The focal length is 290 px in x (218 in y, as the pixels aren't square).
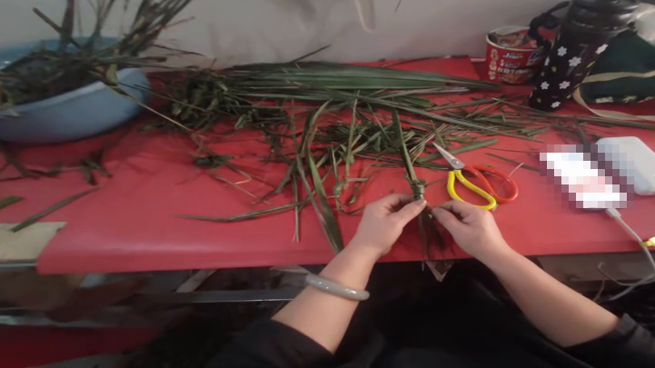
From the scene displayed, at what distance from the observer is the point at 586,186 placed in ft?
1.199

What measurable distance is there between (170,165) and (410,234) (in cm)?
44.4

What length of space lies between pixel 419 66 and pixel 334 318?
28.43 inches

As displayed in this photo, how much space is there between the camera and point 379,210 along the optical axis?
0.343 meters

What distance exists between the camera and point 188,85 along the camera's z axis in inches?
26.71

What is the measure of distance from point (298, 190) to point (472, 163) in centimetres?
28.7

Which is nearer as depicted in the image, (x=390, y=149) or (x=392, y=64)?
(x=390, y=149)

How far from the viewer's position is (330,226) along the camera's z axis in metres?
0.414

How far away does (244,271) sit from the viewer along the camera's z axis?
117.8 centimetres

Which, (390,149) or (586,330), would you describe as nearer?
(586,330)

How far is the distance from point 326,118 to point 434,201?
12.83 inches

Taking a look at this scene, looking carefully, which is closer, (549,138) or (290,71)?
(549,138)

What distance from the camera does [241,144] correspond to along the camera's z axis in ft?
1.991

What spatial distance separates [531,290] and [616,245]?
175 millimetres

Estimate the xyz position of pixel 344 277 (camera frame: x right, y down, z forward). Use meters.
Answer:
(0.020, 0.139, 0.319)

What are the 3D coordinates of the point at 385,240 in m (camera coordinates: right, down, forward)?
(0.067, 0.088, 0.324)

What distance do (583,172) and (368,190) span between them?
0.349 metres

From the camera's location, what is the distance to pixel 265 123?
0.635 meters

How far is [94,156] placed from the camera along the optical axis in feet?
2.204

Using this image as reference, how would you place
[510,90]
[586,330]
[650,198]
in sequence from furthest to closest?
[510,90]
[650,198]
[586,330]

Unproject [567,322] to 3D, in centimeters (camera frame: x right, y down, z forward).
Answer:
(22.3, 17.6, 21.3)

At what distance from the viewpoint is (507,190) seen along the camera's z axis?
1.237ft

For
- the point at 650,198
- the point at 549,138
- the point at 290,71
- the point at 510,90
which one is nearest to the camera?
the point at 650,198
